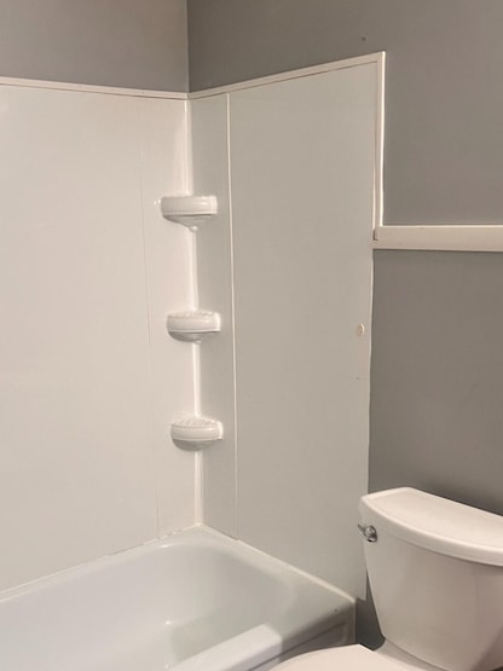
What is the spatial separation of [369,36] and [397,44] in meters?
0.08

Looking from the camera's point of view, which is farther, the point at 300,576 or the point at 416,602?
the point at 300,576

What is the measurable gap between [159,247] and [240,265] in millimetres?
264

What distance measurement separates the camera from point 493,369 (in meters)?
1.70

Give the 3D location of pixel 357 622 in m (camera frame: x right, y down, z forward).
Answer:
(0.28, 0.76, 2.07)

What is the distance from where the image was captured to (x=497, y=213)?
166 centimetres

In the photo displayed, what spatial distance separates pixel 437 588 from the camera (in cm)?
164

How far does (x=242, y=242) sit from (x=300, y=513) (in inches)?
30.5

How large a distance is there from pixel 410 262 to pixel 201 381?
2.95 feet

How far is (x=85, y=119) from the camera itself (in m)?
2.18

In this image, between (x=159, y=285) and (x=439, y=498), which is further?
(x=159, y=285)

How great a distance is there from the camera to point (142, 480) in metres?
2.40

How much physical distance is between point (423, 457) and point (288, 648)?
22.7 inches

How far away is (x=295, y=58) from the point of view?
2045mm

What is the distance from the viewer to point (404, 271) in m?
1.84

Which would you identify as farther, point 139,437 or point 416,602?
point 139,437

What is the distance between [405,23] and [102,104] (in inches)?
33.5

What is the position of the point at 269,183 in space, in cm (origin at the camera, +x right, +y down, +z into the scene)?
(5, -40, 215)

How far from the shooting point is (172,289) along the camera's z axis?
242cm

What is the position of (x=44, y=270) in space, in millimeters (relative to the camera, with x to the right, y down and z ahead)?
(-555, -173, 2139)

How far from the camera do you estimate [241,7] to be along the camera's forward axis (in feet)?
7.15

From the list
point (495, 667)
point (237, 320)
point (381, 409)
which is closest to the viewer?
point (495, 667)

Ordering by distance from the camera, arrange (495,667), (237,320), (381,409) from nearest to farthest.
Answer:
(495,667)
(381,409)
(237,320)
